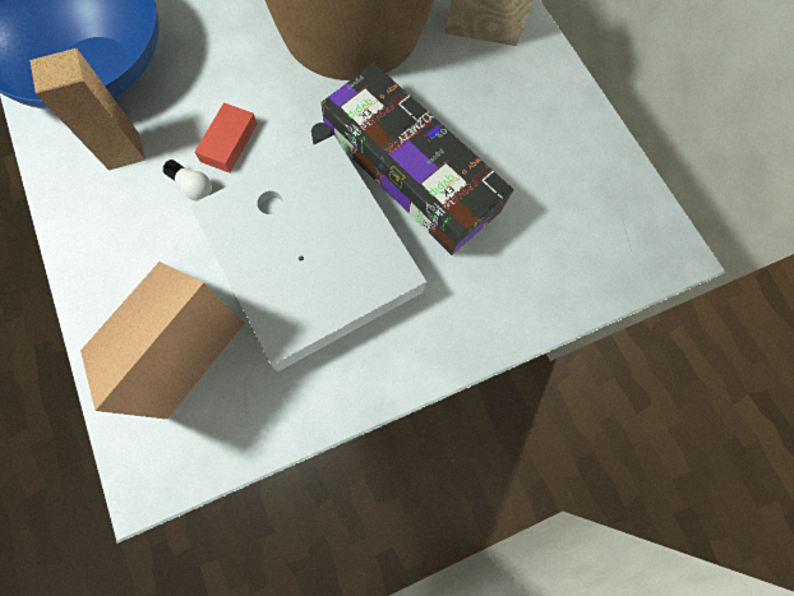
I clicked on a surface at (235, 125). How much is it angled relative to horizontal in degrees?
0 degrees
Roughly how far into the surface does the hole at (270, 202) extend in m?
0.013 m
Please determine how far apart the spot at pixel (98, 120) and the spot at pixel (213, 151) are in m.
0.096 m
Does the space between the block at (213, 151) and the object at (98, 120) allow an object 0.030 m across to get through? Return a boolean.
true
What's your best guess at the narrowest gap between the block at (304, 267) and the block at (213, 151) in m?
0.033 m
